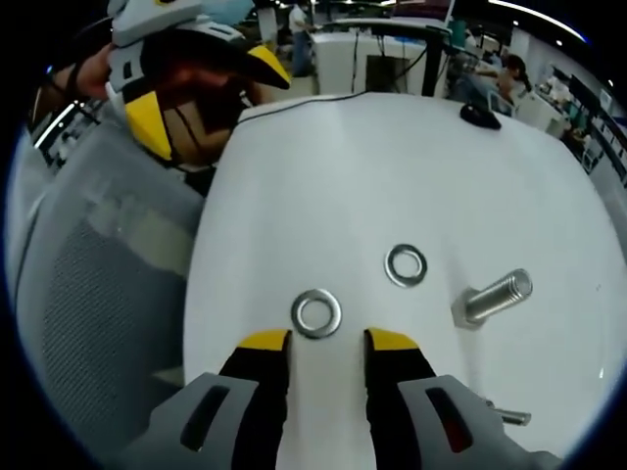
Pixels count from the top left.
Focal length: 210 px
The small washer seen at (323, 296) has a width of 3.6 centimeters.
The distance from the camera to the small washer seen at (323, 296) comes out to 14.8 centimeters.
